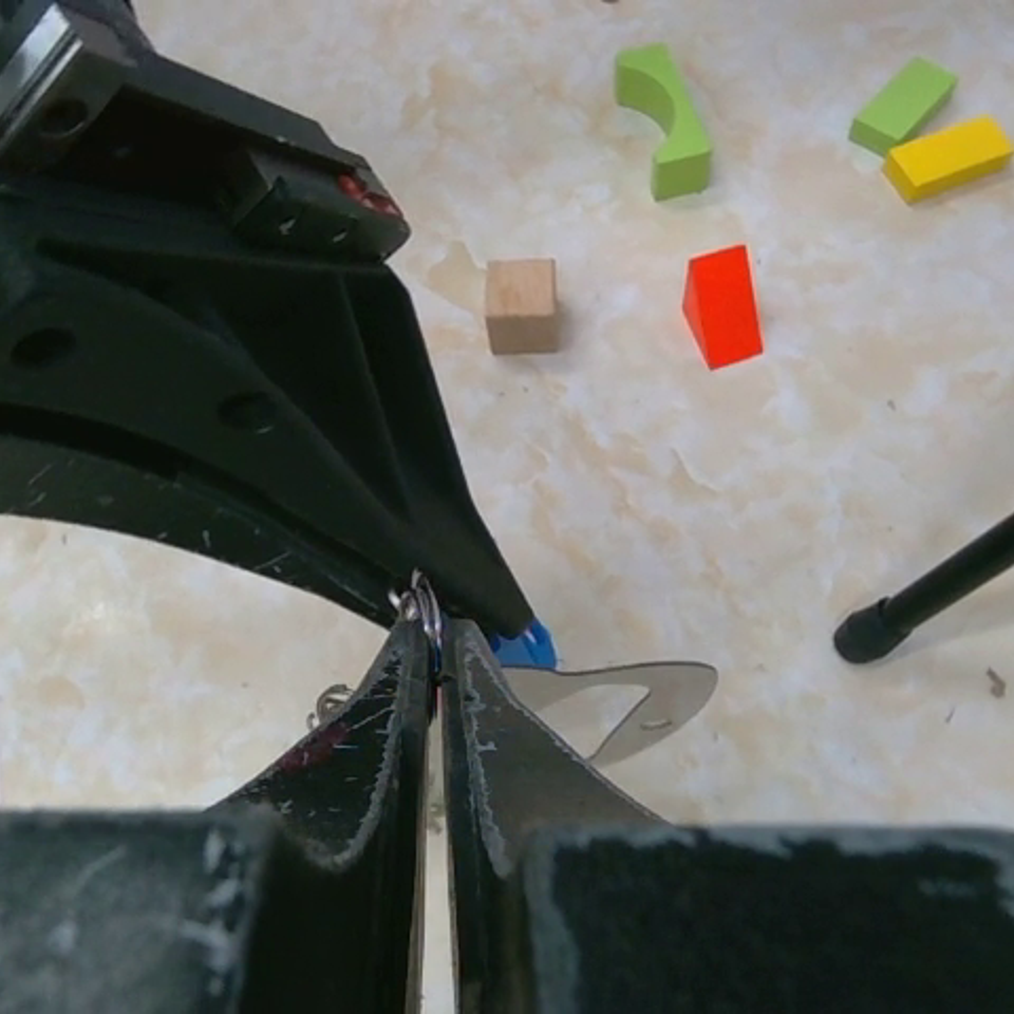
1. If the plain wooden cube at (522,279) were turned to face away from the green block at (909,100), which way would it face in the image, right or left?
a: right b: left
b
2. Does nudging the green block at (909,100) toward the right edge of the picture mean closing in on the plain wooden cube at (522,279) sideways?
a: no b: yes
a
